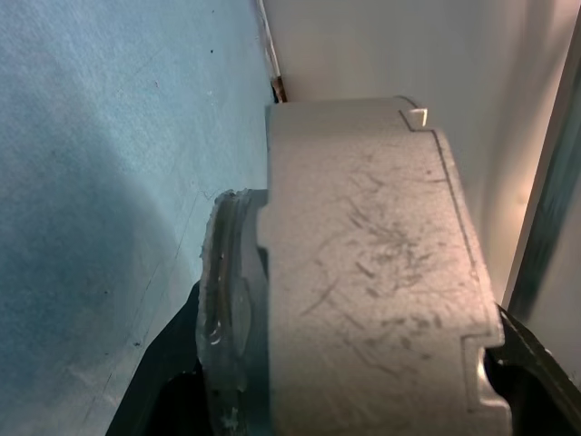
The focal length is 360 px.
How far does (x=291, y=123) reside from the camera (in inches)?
2.84

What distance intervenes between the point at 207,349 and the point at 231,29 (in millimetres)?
409

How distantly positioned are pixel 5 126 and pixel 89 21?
0.07 meters

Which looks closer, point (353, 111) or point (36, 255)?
point (353, 111)

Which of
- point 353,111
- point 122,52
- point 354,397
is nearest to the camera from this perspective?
point 354,397

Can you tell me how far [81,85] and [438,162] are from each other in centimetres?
14.9

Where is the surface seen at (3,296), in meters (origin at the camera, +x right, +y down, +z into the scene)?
(-0.086, 0.023, 0.105)

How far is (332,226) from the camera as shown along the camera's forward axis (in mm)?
61

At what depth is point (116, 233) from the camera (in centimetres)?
16.4

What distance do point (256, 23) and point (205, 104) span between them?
32.1 centimetres

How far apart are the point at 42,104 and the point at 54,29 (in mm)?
33

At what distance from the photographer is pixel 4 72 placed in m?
0.11

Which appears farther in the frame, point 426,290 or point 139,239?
point 139,239

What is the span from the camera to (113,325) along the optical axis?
15.1cm

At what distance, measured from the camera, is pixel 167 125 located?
228mm

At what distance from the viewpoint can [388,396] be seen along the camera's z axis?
55mm

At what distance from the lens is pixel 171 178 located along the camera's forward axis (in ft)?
0.74

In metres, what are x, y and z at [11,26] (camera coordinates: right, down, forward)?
(-0.092, -0.064, 0.115)

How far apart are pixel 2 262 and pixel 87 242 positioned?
3.8 cm

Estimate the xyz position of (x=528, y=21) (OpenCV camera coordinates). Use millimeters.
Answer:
(349, -294, 518)

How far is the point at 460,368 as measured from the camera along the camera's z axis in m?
0.06

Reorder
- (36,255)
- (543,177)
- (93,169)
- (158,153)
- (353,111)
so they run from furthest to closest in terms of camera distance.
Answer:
(543,177), (158,153), (93,169), (36,255), (353,111)
